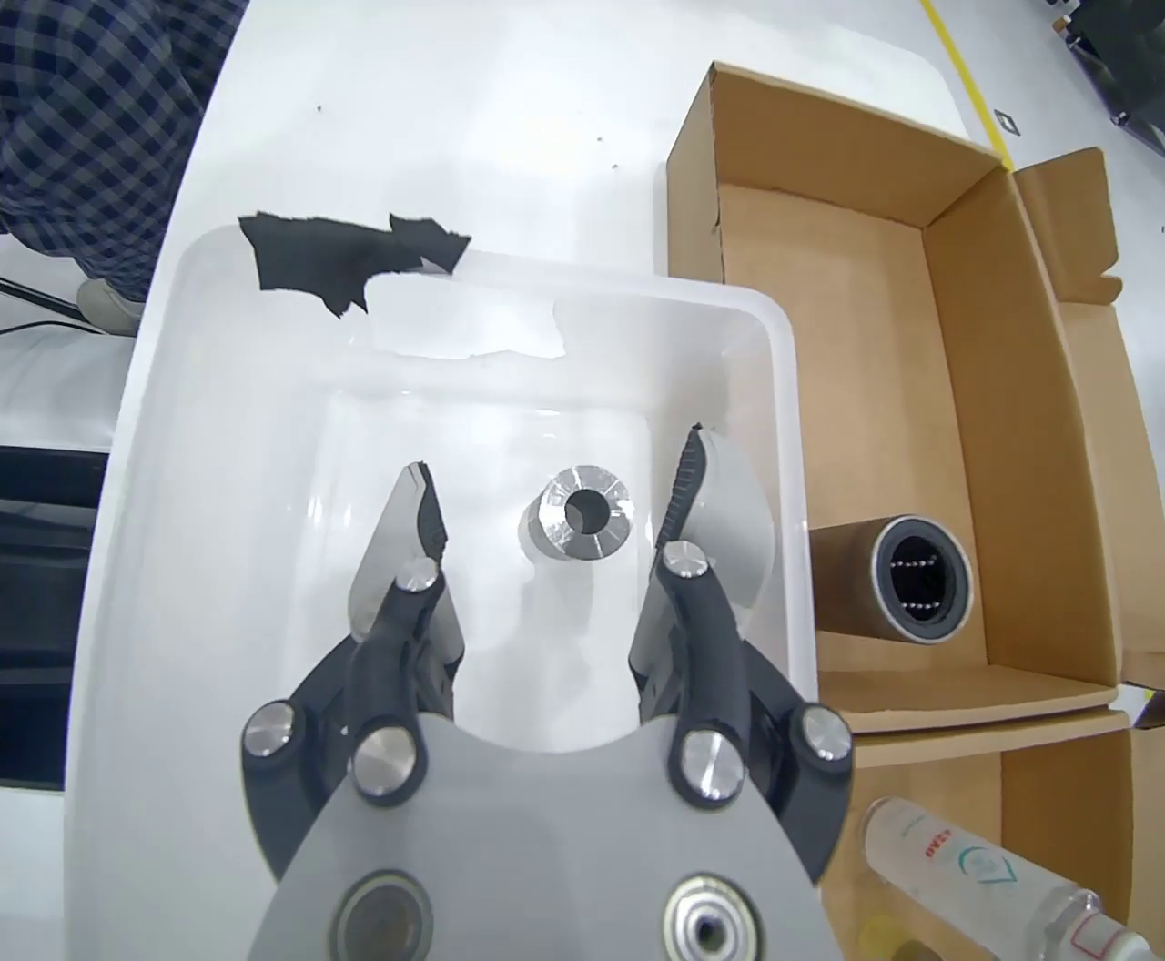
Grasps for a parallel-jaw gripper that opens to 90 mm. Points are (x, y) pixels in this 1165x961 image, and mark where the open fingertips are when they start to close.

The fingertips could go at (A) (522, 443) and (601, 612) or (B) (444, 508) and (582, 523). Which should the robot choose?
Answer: A

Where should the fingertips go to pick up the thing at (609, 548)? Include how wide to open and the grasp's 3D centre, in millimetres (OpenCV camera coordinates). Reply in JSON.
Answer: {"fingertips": [[543, 462], [605, 577]], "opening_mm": 60, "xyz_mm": [3, 26, 200]}

